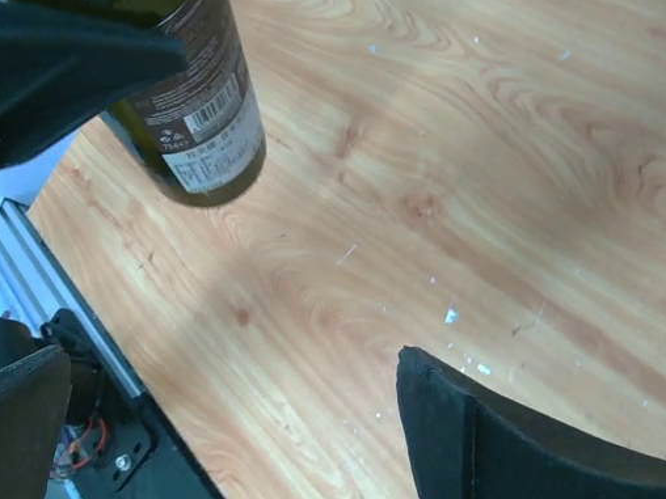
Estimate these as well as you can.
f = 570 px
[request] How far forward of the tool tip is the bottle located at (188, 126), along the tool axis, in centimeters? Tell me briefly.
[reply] Estimated 13.1 cm.
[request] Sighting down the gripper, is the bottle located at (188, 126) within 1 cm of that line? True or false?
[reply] False.
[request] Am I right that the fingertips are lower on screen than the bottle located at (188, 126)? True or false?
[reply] True.
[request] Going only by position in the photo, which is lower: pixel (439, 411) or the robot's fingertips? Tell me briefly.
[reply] In the photo, pixel (439, 411) appears lower than the robot's fingertips.
